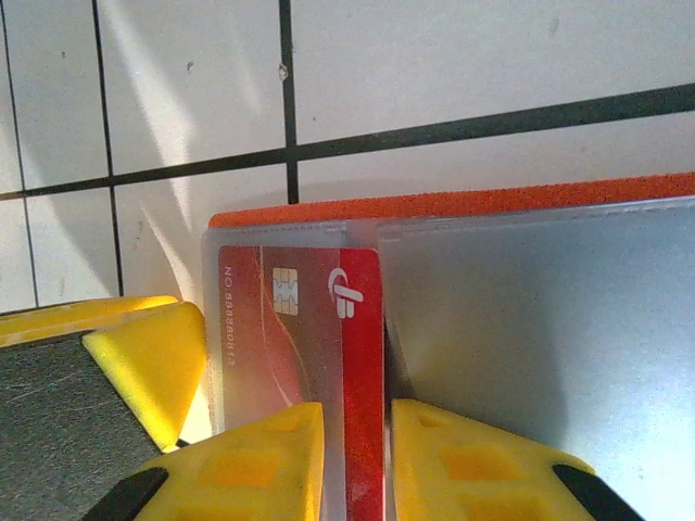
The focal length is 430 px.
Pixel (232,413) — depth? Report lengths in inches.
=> 4.8 in
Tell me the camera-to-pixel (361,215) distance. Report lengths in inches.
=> 3.6 in
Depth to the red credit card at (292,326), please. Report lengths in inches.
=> 4.0 in
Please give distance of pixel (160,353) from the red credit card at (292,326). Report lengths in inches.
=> 1.5 in
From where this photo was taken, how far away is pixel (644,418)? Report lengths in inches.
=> 2.6 in
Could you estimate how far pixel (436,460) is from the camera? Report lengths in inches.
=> 2.6 in
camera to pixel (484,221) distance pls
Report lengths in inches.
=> 3.0 in
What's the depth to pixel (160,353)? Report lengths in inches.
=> 4.3 in
